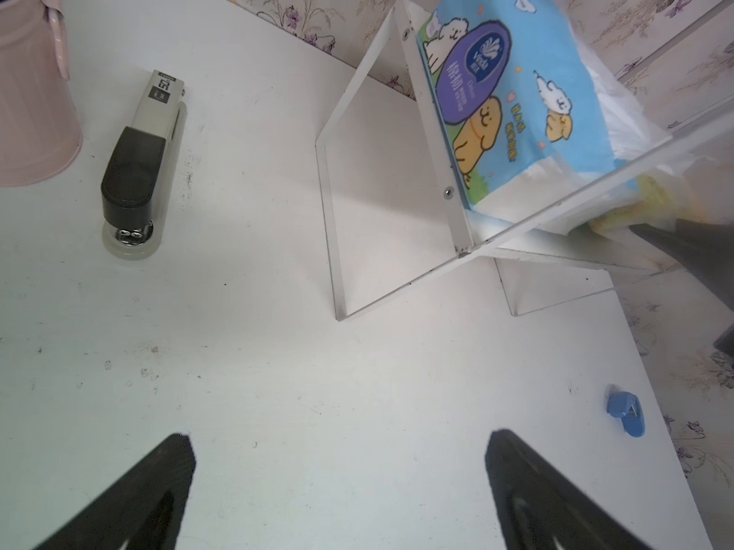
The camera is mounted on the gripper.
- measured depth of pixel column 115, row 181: 180 millimetres
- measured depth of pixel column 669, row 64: 555 millimetres
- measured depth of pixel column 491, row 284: 456 millimetres
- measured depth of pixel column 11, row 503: 152 millimetres
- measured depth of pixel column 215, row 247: 257 millimetres
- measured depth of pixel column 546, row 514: 73 millimetres
